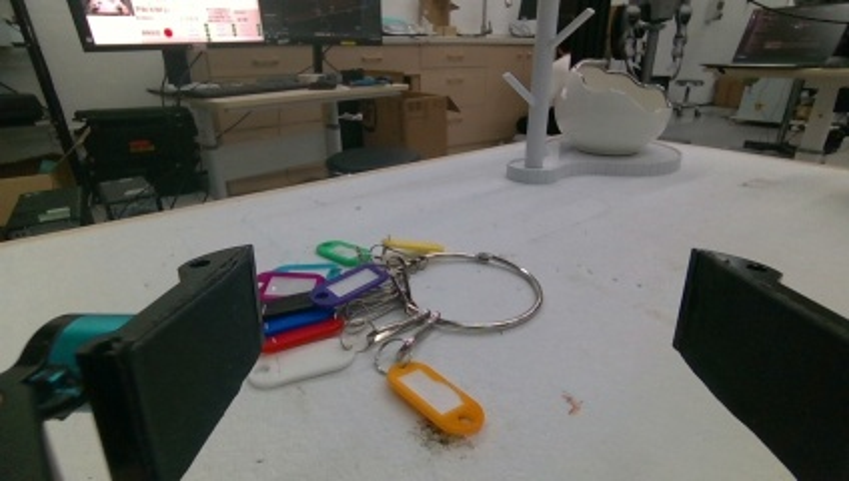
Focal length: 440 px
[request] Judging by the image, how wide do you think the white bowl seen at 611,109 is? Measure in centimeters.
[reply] 11.9 cm.
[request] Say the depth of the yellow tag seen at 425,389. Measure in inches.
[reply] 7.3 in.
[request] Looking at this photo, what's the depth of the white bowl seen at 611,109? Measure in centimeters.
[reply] 48.2 cm.
